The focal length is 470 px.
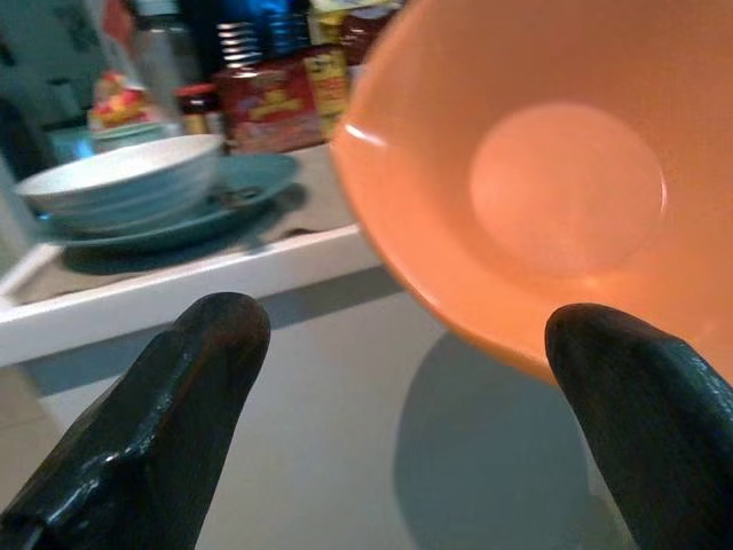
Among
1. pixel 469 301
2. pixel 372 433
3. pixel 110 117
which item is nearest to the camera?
pixel 469 301

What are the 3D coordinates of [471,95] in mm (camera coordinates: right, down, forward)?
(49, -85, 221)

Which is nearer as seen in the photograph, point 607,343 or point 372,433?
point 607,343

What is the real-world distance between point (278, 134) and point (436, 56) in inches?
18.40

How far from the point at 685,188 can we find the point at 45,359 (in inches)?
15.83

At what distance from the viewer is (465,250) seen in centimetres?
20.2

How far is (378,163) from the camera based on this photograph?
197mm

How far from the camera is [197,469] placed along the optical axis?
71mm

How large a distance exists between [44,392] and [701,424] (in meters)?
0.408

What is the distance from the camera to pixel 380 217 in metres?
0.183

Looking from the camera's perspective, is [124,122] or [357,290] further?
[124,122]

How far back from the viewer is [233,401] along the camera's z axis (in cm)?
8.4

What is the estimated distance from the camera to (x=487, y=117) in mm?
224

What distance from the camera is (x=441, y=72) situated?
8.48 inches

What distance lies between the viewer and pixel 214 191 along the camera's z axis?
40.6 centimetres

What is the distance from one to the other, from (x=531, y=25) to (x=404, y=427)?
35.7cm

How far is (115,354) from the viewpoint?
1.126 ft

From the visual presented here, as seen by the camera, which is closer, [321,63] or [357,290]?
[357,290]

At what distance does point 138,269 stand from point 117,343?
0.180 ft

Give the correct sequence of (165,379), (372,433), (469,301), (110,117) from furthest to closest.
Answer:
(110,117) > (372,433) > (469,301) > (165,379)

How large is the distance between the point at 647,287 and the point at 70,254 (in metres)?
0.403

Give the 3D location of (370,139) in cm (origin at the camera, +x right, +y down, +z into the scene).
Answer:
(0.1, -5.8, 19.8)

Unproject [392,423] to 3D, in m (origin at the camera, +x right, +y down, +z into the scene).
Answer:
(0.023, 0.140, 0.444)
